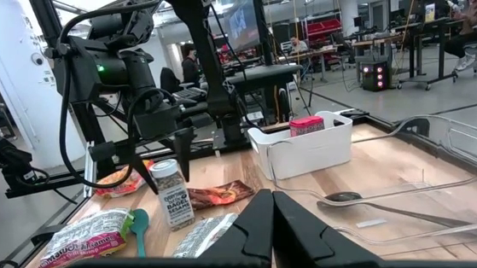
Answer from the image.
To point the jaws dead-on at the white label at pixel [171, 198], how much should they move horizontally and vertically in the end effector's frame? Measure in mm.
127 mm left, then 157 mm down
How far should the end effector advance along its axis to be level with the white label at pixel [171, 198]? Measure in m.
around 0.281 m
